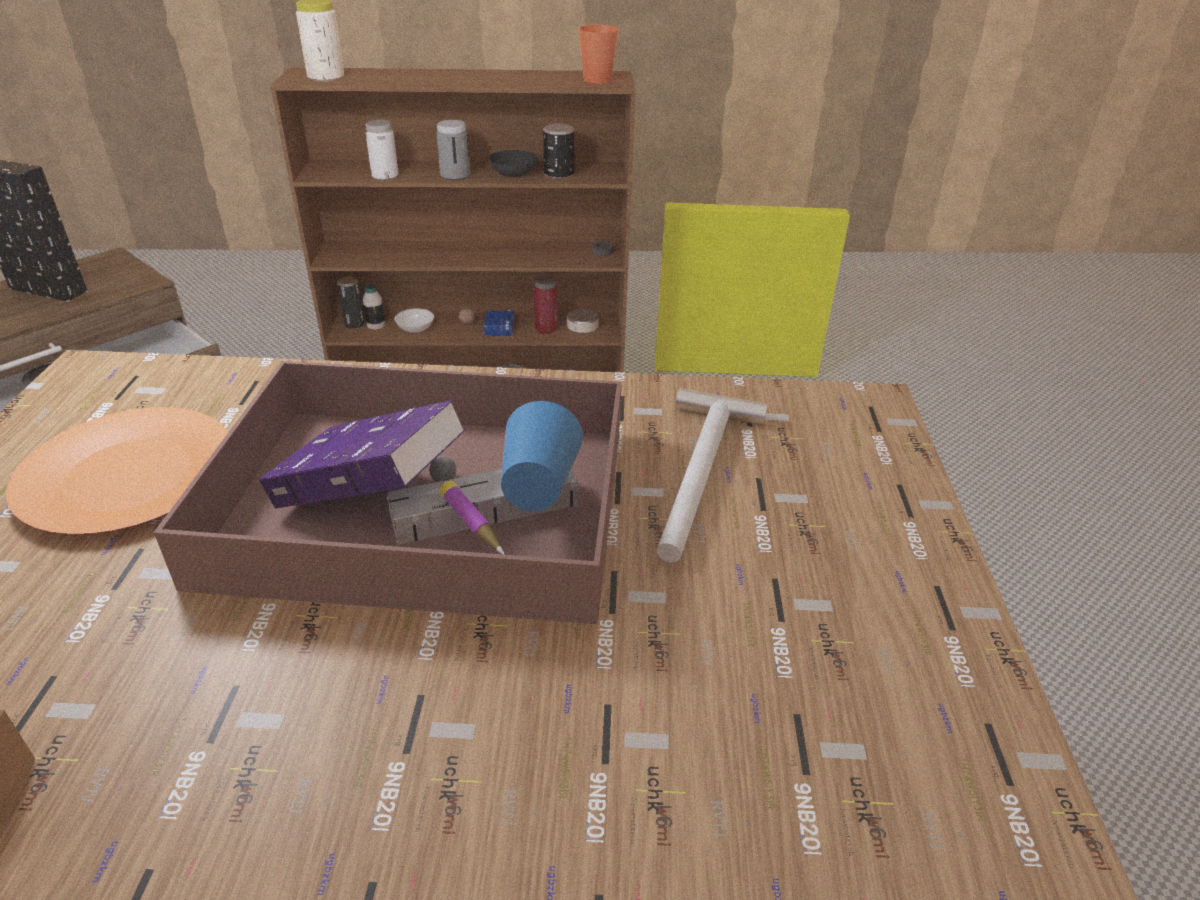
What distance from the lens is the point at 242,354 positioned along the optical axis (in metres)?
2.630

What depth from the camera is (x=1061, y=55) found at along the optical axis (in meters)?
2.932

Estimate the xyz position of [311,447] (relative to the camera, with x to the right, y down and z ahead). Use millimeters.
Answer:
(-308, -3, 915)

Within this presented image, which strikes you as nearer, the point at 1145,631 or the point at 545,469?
the point at 545,469

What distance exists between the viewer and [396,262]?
2.160m

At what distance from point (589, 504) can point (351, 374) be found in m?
0.327

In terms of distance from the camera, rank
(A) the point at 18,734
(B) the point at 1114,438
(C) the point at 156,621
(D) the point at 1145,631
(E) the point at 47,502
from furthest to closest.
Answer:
(B) the point at 1114,438 → (D) the point at 1145,631 → (E) the point at 47,502 → (C) the point at 156,621 → (A) the point at 18,734

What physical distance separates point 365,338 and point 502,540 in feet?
5.084

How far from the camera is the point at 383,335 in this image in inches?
90.26

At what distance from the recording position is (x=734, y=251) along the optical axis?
2357 millimetres

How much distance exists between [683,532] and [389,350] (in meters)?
1.783

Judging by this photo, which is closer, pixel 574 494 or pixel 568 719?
pixel 568 719

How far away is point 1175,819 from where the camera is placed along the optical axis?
146.3cm

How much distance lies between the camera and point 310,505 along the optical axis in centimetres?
91.0

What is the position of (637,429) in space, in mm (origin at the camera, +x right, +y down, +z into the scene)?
(45, -25, 1038)

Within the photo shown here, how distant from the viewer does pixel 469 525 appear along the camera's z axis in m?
0.829

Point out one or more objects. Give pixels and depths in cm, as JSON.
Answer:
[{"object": "plate", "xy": [113, 470], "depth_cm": 94.9}, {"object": "cup", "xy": [539, 454], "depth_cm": 80.7}]

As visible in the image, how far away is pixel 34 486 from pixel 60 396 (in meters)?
0.204
